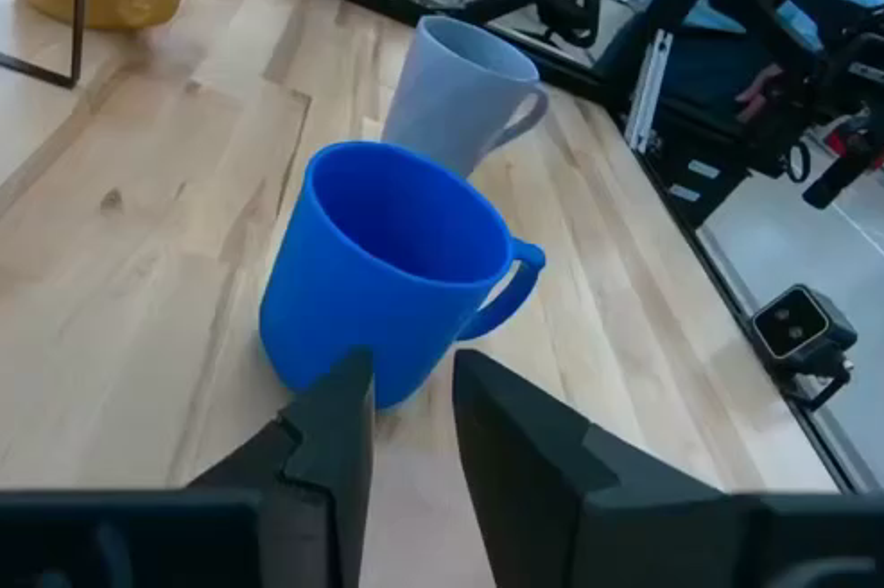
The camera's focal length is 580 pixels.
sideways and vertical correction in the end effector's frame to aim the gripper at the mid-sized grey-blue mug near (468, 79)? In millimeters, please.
It's 62 millimeters right and 43 millimeters up in the gripper's frame.
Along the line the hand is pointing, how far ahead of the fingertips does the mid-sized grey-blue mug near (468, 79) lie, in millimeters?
334 millimeters or so.
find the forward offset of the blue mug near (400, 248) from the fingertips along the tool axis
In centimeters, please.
Looks like 18.6 centimeters.
